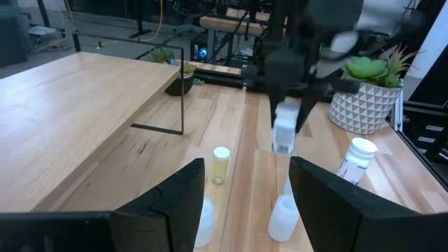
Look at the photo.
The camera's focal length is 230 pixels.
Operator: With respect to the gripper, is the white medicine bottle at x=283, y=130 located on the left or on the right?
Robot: right
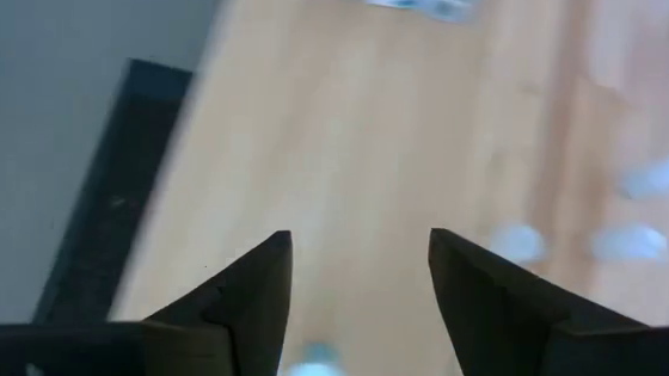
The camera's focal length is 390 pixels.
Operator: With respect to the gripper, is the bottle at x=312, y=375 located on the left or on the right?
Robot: left
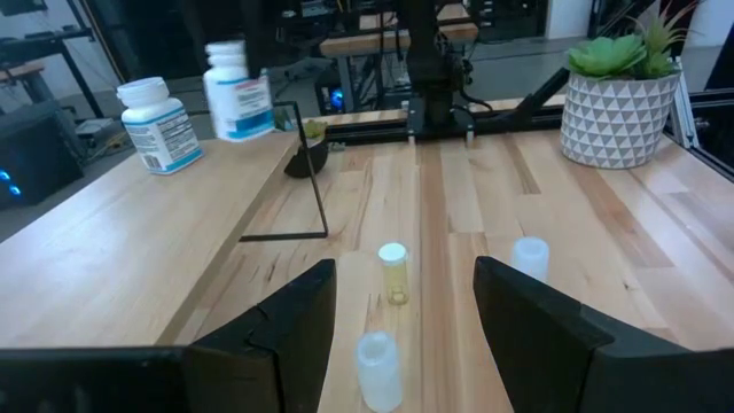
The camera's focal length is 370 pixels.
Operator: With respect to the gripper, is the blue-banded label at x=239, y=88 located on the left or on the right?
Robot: left
